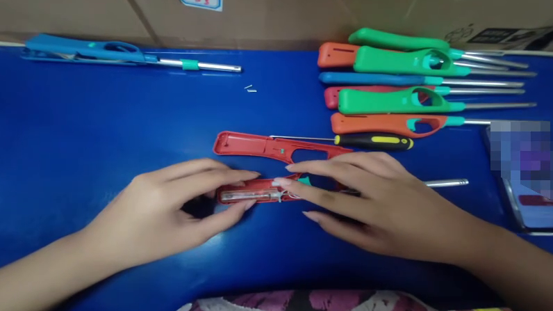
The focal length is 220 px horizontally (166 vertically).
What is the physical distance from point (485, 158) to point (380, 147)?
0.15 metres

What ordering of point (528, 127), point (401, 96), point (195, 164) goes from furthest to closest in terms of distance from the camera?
point (528, 127) > point (401, 96) > point (195, 164)

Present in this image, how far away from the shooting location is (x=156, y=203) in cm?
14.9

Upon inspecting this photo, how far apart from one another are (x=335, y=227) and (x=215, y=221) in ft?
0.33

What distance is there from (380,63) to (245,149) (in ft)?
0.69

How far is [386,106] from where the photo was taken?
0.25 metres

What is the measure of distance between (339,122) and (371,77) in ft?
0.29

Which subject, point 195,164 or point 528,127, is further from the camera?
point 528,127

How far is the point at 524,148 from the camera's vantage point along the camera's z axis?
282 mm

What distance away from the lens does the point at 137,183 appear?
6.28 inches

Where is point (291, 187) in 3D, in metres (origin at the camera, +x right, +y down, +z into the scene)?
(0.013, 0.037, 0.194)

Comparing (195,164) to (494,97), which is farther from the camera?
(494,97)

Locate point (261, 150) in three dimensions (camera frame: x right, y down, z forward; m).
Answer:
(-0.017, -0.007, 0.247)

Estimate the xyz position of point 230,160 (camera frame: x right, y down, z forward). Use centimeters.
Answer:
(-5.1, 0.7, 24.4)

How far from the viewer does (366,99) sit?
0.812 feet

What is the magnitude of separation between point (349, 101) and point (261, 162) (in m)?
0.13

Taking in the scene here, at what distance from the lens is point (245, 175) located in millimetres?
200

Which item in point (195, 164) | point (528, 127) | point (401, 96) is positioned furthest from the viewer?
point (528, 127)

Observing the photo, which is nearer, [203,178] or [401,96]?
[203,178]

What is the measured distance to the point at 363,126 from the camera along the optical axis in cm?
25.7

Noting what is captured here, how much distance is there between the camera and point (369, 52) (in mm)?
261

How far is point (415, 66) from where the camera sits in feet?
0.91

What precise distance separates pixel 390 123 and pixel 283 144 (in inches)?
5.08
